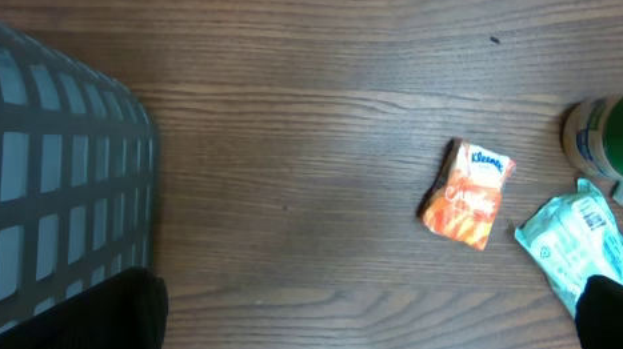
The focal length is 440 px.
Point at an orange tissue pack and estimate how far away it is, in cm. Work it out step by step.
Pixel: (463, 201)
Edge pixels: (450, 237), (483, 149)
Apparent size = √((483 - 450)² + (237 - 149)²) = 94 px
Physical size ≈ 7.2 cm
Depth = focal length · physical size / apparent size = 440 · 7.2 / 94 = 33.7 cm
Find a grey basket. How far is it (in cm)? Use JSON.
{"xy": [51, 139], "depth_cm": 19.2}
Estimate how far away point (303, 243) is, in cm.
35.4
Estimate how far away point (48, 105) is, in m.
0.192
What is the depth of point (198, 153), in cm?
35.0
